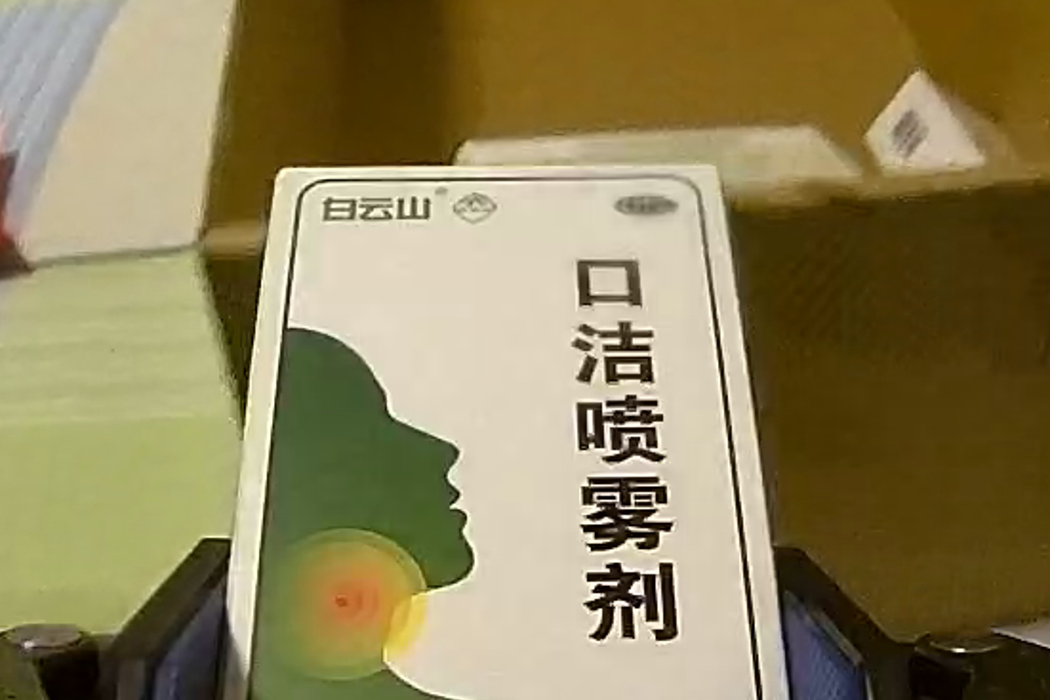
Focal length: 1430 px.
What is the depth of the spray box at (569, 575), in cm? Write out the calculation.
Real size: about 5.0 cm
Edges: (233, 553), (776, 589)
Size in pixels = sqrt((776 - 233)^2 + (589 - 553)^2) = 544 px
Distance = focal length * real size / size in pixels = 1430 * 5.0 / 544 = 13.1 cm
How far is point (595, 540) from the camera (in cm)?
13.0
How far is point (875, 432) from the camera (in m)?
0.262
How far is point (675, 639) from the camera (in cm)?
12.3
